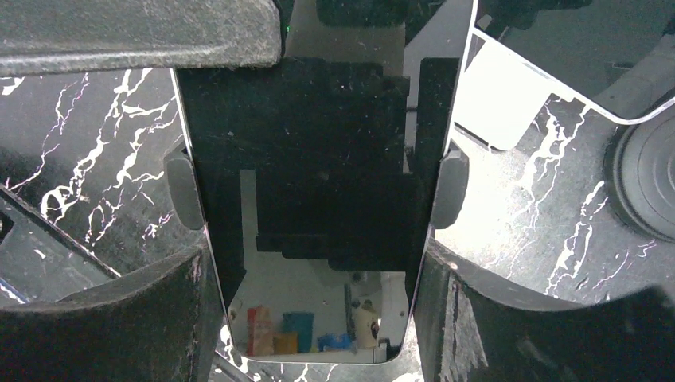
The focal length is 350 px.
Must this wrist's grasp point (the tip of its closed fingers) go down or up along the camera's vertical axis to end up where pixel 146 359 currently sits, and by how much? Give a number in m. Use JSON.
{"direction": "down", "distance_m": 0.019}

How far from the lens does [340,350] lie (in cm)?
13.8

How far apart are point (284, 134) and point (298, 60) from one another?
0.019 metres

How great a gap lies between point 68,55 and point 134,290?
0.051 m

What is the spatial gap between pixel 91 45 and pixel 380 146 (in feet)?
0.219

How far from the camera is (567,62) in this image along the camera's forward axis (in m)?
0.212

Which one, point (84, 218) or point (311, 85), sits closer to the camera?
point (311, 85)

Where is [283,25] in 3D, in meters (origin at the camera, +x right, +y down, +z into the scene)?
(-0.012, -0.037, 0.076)

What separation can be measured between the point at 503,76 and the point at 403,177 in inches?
9.25

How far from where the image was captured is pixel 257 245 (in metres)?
0.109

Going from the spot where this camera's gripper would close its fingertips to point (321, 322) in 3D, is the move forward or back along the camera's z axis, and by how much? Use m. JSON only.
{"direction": "back", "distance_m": 0.020}

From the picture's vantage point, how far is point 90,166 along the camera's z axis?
312mm

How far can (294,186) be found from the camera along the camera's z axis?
0.097 m

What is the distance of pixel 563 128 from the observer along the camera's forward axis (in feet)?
0.919

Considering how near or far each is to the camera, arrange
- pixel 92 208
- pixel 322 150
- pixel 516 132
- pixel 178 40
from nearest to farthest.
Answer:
pixel 178 40
pixel 322 150
pixel 516 132
pixel 92 208

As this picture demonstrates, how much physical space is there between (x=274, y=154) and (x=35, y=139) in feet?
1.144

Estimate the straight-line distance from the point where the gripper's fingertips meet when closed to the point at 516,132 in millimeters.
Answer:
208

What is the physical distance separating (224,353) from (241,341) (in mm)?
192

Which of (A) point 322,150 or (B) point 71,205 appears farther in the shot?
(B) point 71,205

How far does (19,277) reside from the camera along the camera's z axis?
31.7 centimetres

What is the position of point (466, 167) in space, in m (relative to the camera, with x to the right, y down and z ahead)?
(0.035, -0.007, 0.093)

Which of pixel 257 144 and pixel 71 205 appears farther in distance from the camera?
pixel 71 205

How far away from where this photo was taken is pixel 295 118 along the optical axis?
3.41 inches

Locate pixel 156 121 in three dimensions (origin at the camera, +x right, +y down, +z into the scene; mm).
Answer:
(-163, -66, 307)

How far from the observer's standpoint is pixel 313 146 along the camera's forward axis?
9.1 cm

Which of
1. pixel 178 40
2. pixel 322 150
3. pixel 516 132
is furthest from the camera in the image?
pixel 516 132

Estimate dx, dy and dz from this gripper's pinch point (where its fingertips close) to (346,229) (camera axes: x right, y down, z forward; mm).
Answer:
(10, -7, -45)
